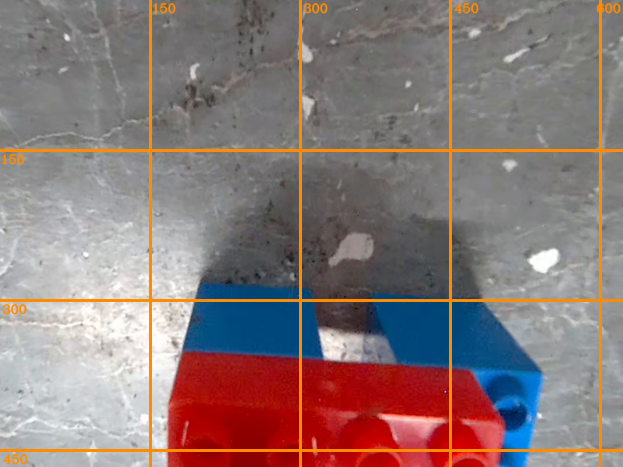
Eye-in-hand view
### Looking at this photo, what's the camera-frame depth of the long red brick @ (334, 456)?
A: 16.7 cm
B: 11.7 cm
B: 11.7 cm

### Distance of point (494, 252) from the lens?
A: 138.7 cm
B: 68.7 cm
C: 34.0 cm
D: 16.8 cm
D: 16.8 cm

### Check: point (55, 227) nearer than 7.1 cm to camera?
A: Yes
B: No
B: No

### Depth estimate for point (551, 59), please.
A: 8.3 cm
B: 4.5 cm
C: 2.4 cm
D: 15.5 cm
D: 15.5 cm

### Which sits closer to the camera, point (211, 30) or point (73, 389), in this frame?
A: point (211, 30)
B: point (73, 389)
A: point (211, 30)

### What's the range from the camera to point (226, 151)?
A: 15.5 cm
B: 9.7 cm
A: 15.5 cm

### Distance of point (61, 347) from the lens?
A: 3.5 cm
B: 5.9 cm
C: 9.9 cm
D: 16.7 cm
D: 16.7 cm

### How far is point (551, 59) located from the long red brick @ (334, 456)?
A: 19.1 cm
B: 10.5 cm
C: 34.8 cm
B: 10.5 cm

